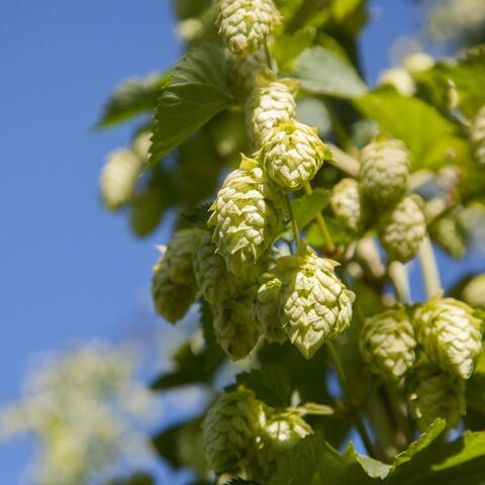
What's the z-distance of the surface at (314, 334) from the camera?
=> 36.5 cm.
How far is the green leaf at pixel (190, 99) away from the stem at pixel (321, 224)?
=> 6.5 cm.
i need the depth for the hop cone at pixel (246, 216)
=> 36.4 cm.
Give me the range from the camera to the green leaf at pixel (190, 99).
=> 44.0 cm.
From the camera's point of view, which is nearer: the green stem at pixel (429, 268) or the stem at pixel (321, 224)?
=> The stem.
